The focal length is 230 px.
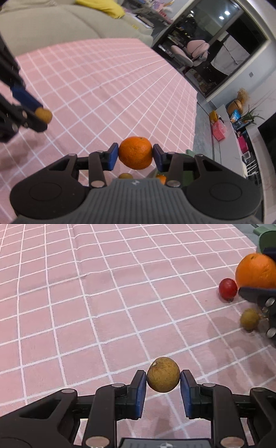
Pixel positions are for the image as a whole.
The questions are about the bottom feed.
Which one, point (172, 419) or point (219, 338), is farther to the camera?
point (219, 338)

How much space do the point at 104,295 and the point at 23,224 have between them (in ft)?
1.004

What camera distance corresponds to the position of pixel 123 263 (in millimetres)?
339

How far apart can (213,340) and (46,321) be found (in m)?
0.208

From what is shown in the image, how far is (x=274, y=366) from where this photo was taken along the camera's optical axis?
0.244 m

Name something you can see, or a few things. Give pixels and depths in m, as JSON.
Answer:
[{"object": "small brown round fruit", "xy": [163, 373], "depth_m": 0.145}, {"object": "pink checked cloth", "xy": [103, 254], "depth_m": 0.350}, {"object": "dark green bowl", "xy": [272, 238], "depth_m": 0.292}, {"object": "red fruit", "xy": [228, 289], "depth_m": 0.290}]

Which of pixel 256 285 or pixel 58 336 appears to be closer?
pixel 256 285

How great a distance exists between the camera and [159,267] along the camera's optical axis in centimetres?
33.7

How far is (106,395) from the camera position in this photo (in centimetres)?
10.0

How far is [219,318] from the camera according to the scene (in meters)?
0.285

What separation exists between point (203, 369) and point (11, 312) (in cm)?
25.5

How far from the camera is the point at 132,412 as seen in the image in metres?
0.104

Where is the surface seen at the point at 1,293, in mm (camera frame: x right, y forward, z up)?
(-207, 297, 58)

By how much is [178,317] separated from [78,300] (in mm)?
131

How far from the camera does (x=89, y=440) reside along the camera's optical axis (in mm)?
66

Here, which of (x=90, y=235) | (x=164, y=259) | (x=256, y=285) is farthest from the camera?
(x=90, y=235)

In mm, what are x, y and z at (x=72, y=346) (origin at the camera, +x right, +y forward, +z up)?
(-74, 254, -12)

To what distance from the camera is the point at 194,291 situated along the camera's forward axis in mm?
311
